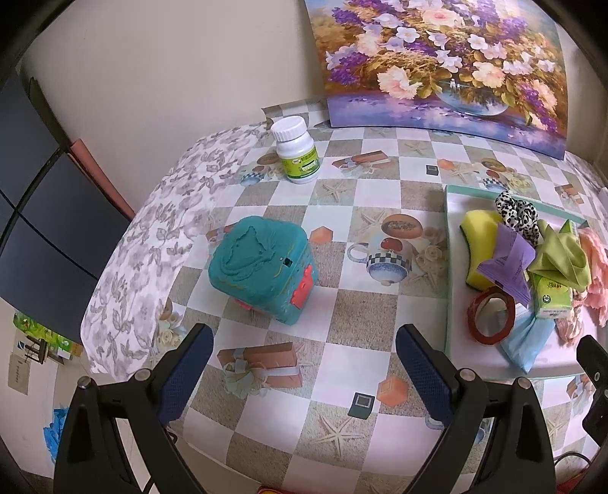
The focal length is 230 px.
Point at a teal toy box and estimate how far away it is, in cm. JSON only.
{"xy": [262, 264], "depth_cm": 18.8}
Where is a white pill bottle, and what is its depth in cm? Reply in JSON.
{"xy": [296, 150], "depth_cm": 30.8}
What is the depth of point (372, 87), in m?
0.352
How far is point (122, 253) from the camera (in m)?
0.434
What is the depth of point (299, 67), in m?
0.423
